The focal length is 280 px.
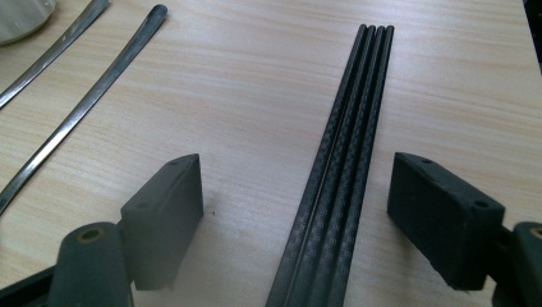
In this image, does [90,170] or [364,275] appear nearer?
[364,275]

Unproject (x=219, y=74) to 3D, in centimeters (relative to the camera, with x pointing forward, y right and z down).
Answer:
(14.1, -2.6, -4.0)

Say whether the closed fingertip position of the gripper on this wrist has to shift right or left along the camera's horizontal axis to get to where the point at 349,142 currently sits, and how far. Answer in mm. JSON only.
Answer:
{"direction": "right", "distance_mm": 25}

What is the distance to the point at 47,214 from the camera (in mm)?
106

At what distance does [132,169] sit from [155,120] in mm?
25

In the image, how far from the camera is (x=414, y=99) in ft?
0.43

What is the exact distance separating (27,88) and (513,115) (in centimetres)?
23.3

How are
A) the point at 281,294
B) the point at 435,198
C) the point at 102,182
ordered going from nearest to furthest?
the point at 435,198 → the point at 281,294 → the point at 102,182

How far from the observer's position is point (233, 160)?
11.6 cm

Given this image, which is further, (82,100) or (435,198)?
(82,100)

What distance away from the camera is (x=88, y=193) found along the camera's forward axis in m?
0.11

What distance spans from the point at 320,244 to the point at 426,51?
0.391 feet

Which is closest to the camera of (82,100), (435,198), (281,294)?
(435,198)

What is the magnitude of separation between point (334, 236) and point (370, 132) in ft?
0.16

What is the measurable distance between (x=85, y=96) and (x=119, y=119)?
2.6 centimetres

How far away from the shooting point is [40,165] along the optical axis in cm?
11.7

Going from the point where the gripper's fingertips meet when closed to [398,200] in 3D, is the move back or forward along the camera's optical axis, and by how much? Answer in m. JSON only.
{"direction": "back", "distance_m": 0.027}

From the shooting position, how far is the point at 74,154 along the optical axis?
119 millimetres

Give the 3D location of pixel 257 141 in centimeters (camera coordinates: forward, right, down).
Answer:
(12.1, -0.6, -0.5)

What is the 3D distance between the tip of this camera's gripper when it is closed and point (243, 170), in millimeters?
20

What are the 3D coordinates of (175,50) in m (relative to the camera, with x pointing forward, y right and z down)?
(0.150, -0.051, -0.056)

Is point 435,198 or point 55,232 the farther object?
point 55,232

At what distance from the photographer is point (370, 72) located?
13.7 cm

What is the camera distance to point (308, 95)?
133mm

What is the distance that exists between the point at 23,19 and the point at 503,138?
0.24 m

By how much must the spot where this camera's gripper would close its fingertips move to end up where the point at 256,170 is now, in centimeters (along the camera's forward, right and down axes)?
(0.1, -1.5, 0.1)

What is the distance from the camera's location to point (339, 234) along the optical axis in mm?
98
